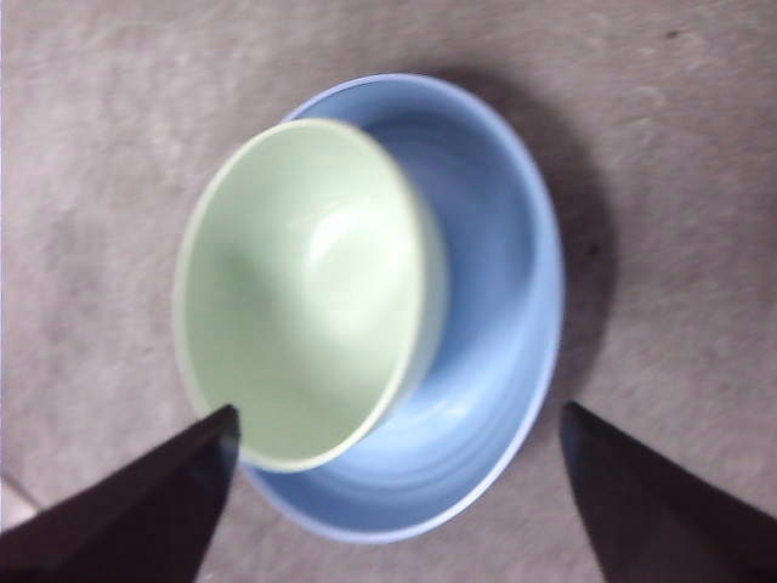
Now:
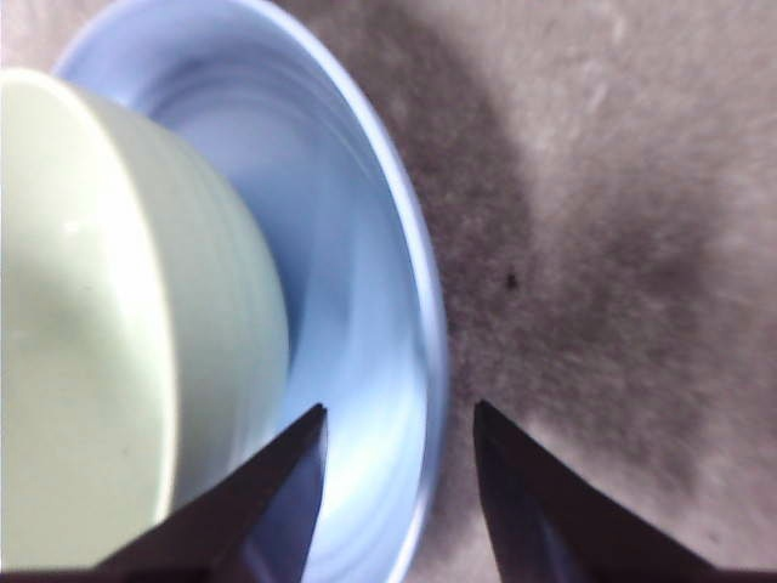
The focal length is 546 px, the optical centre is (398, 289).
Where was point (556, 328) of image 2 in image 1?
[624, 274]
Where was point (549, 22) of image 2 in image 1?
[616, 98]
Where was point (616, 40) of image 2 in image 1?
[658, 108]
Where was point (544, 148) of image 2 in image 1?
[615, 168]
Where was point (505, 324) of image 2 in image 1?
[590, 276]
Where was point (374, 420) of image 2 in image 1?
[495, 349]
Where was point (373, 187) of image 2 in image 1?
[502, 194]
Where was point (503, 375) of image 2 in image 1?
[588, 308]
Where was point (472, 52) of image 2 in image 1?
[568, 116]
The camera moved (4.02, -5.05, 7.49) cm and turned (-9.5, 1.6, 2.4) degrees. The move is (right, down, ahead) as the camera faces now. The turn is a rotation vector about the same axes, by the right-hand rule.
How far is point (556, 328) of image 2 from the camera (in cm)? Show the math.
In image 1: (624, 274)
Lens distortion: small
Without the rotation = (624, 274) rotated by (9.5, -1.6, -2.4) degrees = (608, 174)
Shift in y = 174 − 328 = -154 px
Pixels from centre = 174 − 289 = -115 px
Depth = (focal length × move down − pixels from centre × move ahead) ÷ shift = (546 × (-5.05) − (-115) × 7.49) ÷ (-154) = (-2757.3 − (-861.35)) ÷ (-154) = -1895.95 ÷ (-154) = 12.3 cm
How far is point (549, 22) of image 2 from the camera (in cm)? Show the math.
In image 1: (616, 98)
Lens distortion: small
Without the rotation = (616, 98) rotated by (9.5, -1.6, -2.4) degrees = (604, -18)
Shift in x = 604 − 549 = 55 px
Pixels from centre = 604 − 398 = 206 px
Depth = (focal length × move right − pixels from centre × move ahead) ÷ shift = (546 × 4.02 − 206 × 7.49) ÷ 55 = (2194.92 − 1542.94) ÷ 55 = 651.98 ÷ 55 = 11.9 cm
